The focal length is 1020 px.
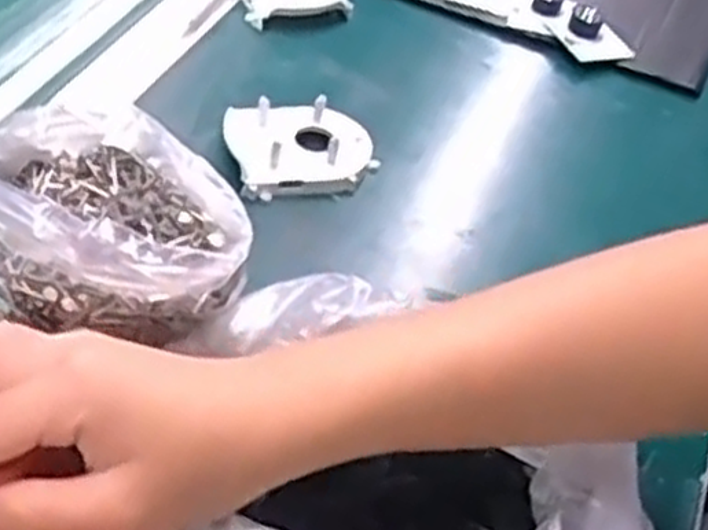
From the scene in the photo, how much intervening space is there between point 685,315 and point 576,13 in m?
0.373

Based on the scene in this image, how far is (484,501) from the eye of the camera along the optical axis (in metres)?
0.392

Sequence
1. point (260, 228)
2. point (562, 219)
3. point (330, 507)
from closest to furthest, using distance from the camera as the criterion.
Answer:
point (330, 507) < point (260, 228) < point (562, 219)

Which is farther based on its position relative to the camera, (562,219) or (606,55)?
(606,55)

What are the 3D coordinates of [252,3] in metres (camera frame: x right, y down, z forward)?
(-0.067, -0.173, 0.666)

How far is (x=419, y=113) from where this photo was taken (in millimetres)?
617

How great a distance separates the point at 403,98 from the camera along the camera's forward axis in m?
0.622

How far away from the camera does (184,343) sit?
1.314ft

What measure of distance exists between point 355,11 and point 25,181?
1.037 ft

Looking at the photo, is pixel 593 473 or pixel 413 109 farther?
pixel 413 109

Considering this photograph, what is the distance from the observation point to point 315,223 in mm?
540

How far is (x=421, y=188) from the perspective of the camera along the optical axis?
575 mm

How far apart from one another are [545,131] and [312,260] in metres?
0.189

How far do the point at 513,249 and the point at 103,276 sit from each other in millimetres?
269

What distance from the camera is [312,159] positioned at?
562mm

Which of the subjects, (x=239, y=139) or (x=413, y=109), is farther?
(x=413, y=109)

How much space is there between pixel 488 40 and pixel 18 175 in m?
0.360

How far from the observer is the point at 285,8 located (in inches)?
25.80

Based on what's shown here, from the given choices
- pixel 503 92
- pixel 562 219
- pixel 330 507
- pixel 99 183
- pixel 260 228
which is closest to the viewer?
pixel 330 507

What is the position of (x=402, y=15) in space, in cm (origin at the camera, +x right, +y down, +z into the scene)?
(3.1, -16.6, 68.3)

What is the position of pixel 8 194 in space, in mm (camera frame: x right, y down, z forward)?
(-125, -26, 358)

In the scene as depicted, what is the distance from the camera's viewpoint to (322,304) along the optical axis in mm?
419

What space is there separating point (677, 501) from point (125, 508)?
265 millimetres
